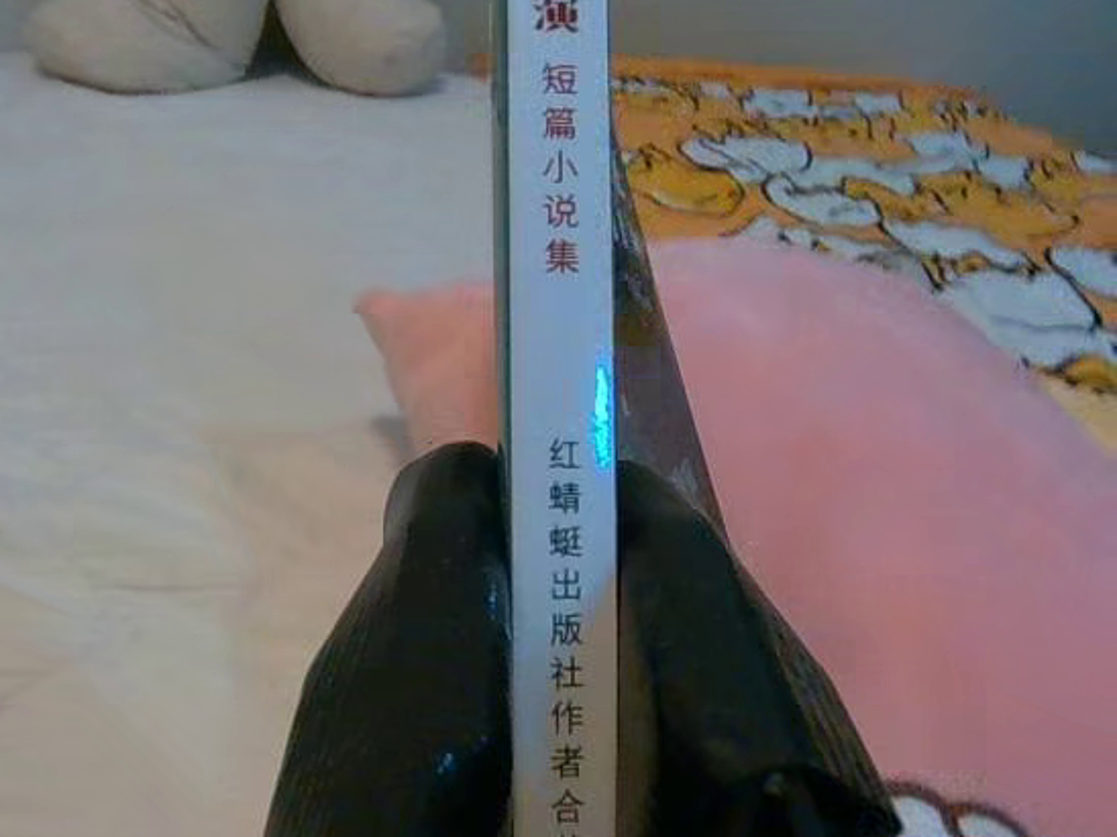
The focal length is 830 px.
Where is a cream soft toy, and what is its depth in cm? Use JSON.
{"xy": [168, 19], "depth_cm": 91.3}
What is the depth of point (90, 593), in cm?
33.7
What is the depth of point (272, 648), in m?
0.323
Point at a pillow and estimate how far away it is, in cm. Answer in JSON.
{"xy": [920, 508], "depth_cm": 21.3}
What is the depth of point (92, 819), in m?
0.262
